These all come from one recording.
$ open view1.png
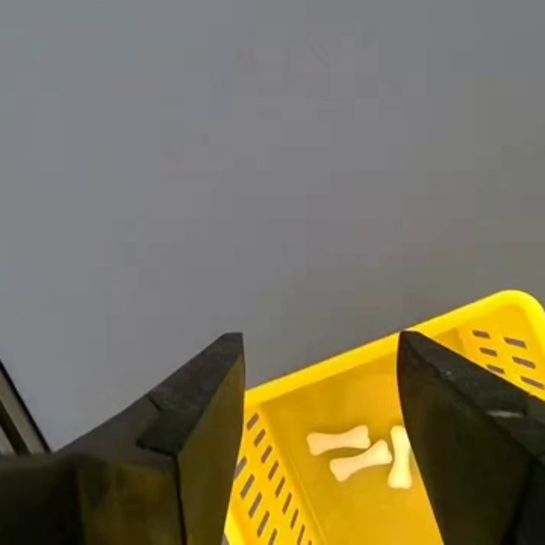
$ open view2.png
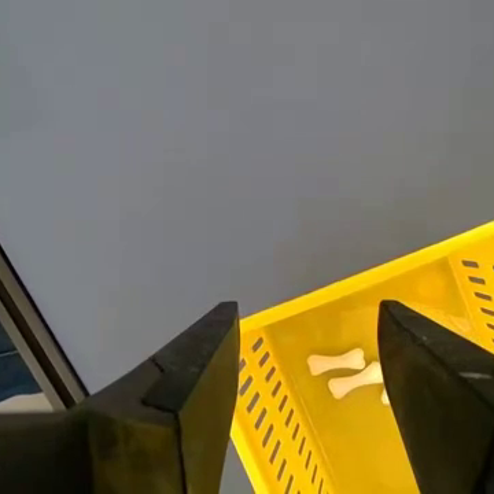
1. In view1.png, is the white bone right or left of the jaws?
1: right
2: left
1
